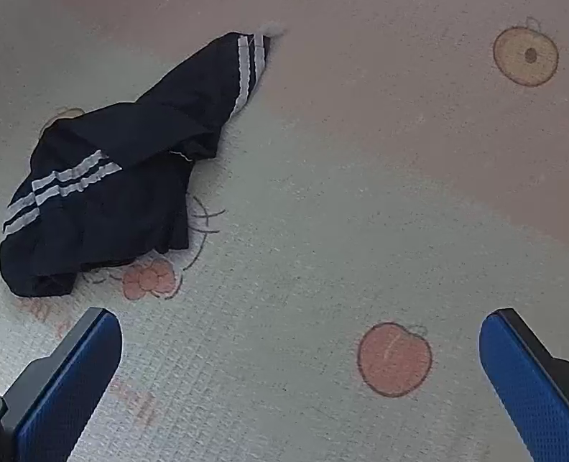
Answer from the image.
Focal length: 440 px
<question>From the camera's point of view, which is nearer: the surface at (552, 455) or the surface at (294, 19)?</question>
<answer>the surface at (552, 455)</answer>
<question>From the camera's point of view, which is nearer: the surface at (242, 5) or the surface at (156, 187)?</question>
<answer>the surface at (156, 187)</answer>
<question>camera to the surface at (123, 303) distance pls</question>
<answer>32.1cm</answer>
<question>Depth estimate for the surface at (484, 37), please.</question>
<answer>35.6cm</answer>
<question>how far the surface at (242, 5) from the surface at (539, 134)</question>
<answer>32.2cm</answer>
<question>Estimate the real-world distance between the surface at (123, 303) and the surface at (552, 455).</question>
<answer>30.7cm</answer>
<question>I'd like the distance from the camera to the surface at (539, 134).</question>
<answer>32.2cm</answer>
